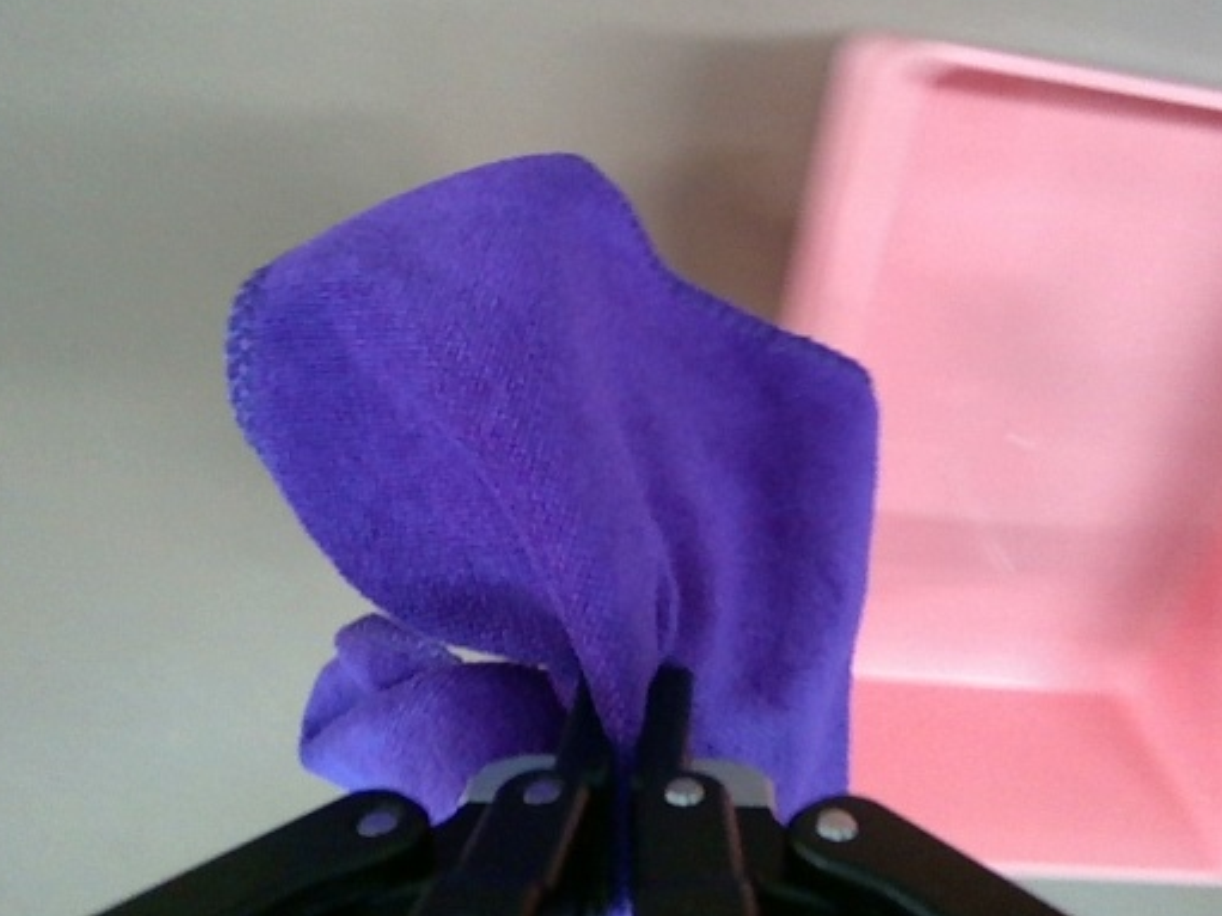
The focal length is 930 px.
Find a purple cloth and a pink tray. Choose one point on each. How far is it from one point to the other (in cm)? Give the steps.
Purple cloth: pixel (577, 467), depth ≈ 16.5 cm
Pink tray: pixel (1151, 316), depth ≈ 37.6 cm
Gap in the image plane ≈ 21.0 cm
Depth gap = 37.6 - 16.5 = 21.1 cm
Total distance = √(gap in the image plane² + depth gap²) = √(21.0² + 21.1²) = 29.8 cm
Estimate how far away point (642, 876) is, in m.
0.096
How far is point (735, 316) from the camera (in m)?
0.180
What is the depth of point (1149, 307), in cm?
37.4
